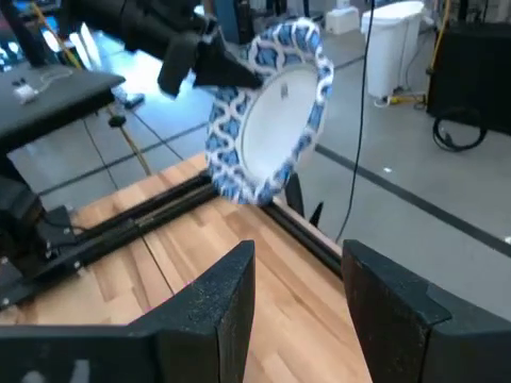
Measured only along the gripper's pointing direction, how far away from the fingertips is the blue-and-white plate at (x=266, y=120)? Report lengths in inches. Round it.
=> 12 inches from the fingertips.
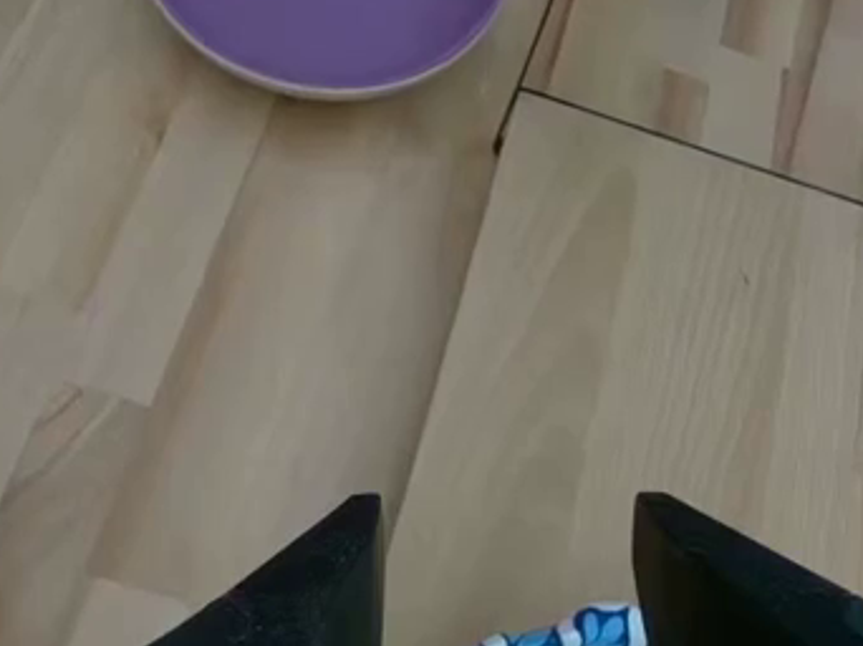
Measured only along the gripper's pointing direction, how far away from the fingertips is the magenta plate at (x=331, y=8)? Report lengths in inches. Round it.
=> 16 inches from the fingertips.
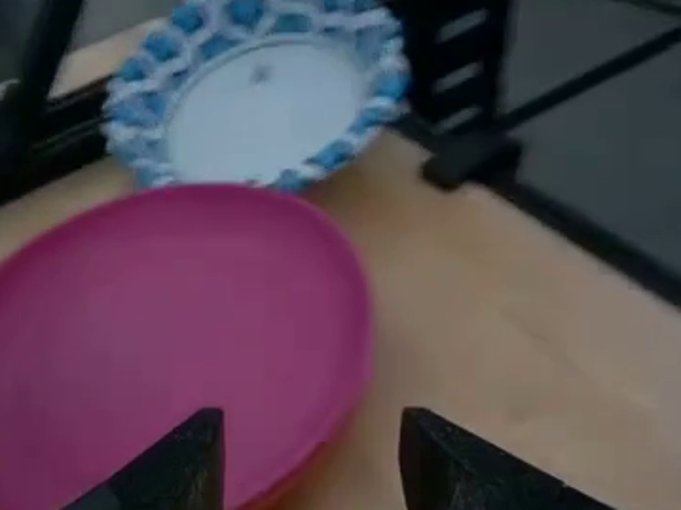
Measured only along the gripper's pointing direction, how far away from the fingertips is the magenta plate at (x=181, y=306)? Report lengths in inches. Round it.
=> 7 inches from the fingertips.
